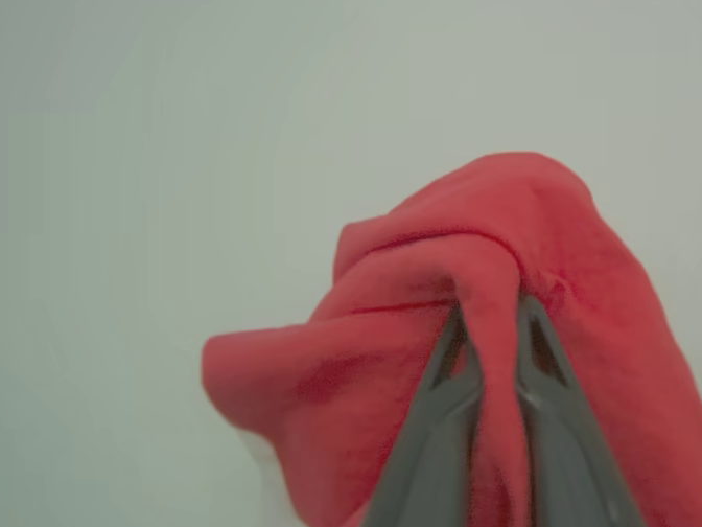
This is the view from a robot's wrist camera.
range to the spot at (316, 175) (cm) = 41.1
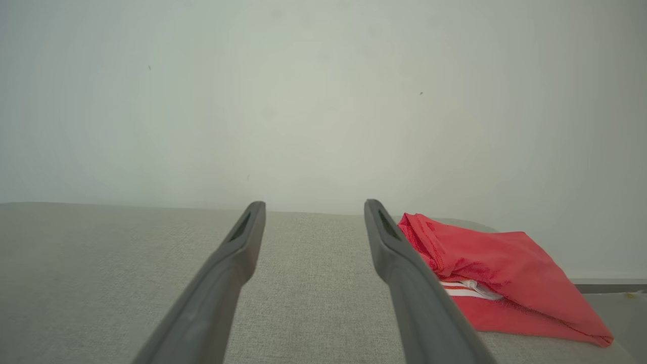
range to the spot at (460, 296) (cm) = 24.8
